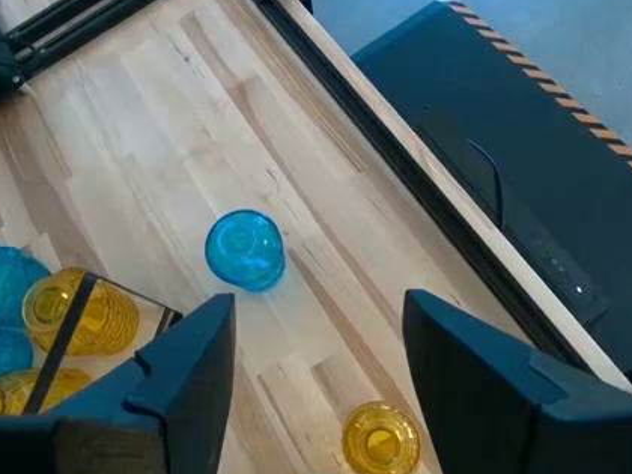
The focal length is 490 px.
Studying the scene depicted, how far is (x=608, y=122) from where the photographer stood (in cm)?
144.7

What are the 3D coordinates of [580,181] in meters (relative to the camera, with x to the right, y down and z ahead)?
(0.707, -0.151, 1.375)

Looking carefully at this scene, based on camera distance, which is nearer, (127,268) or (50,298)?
(50,298)

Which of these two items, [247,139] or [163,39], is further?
[163,39]

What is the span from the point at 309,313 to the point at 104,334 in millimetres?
193

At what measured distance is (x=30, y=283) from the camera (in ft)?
1.34

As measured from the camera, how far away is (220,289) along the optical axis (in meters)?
0.50

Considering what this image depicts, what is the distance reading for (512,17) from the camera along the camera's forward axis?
1.59 meters

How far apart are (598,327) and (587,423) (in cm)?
137.9

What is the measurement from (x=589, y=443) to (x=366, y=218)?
459 mm

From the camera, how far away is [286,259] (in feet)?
1.66

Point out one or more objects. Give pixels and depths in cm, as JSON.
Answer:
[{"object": "teal vase", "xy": [244, 249], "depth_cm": 41.7}]

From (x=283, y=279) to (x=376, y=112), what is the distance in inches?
8.34

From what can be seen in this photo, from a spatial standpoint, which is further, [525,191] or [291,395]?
[525,191]

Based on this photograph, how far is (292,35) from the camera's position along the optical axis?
58.5 cm

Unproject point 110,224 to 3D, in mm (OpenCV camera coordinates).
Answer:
(-235, -14, 539)

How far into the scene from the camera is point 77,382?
418mm

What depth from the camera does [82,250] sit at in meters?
0.53
